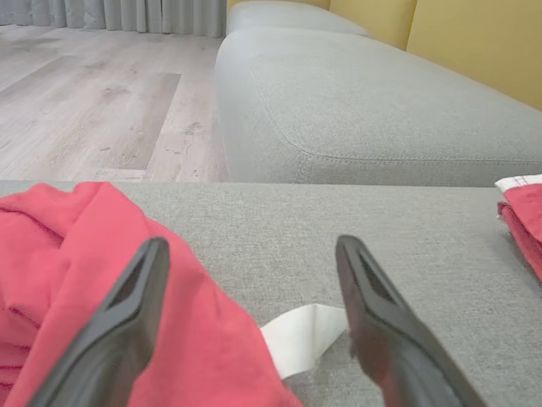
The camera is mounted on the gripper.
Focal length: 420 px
What depth does the camera see the point at (x=437, y=233) at?
about 305mm
Guess how far the garment at (x=45, y=275) is from the lens.
about 141mm
distance camera the point at (x=358, y=69)
about 869mm
How much farther than the point at (x=454, y=296) is the point at (x=1, y=124) from the camera?
about 1142mm
distance from camera to the point at (x=17, y=99)?
about 1617mm
With the point at (x=251, y=52) as zero, what's the depth of the point at (x=122, y=126)?
about 406mm
I need the actual distance from the point at (x=358, y=69) to the garment at (x=45, y=275), not the on-screen one.
about 826mm
